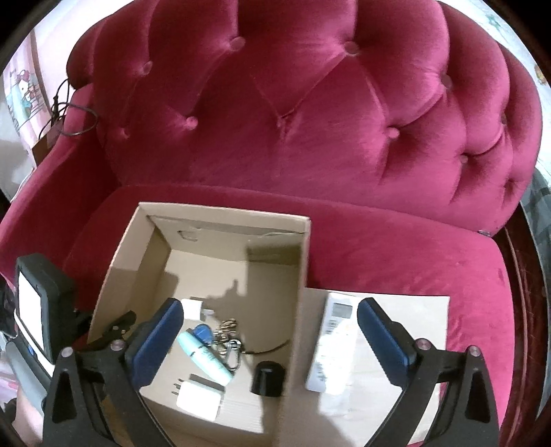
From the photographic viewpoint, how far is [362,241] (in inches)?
13.10

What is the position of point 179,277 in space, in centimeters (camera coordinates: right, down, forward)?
(-14.2, 6.2, 30.4)

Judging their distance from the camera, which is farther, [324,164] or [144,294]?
[324,164]

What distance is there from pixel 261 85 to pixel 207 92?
98 millimetres

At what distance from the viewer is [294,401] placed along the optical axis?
0.212m

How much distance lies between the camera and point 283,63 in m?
0.237

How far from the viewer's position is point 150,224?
10.11 inches

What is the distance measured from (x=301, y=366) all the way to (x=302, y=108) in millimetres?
366

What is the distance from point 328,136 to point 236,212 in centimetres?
20.1

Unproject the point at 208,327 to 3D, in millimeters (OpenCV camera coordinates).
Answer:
(-86, 121, 261)

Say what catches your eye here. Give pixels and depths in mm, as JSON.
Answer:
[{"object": "pale blue tube", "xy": [203, 356], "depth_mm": 222}, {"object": "red tufted sofa", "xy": [310, 120], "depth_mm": 287}, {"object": "flat cardboard sheet", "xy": [422, 321], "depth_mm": 246}, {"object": "white remote", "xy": [329, 344], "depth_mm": 235}, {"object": "open cardboard box", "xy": [303, 261], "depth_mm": 190}, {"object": "black cap", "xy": [269, 378], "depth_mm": 203}]

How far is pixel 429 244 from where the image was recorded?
32.1 cm

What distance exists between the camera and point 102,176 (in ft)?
1.337

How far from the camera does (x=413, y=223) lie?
13.85 inches

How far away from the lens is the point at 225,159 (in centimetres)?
37.3

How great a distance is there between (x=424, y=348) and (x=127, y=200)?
0.558m

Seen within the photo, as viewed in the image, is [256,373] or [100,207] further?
[100,207]

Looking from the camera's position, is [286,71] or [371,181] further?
[371,181]
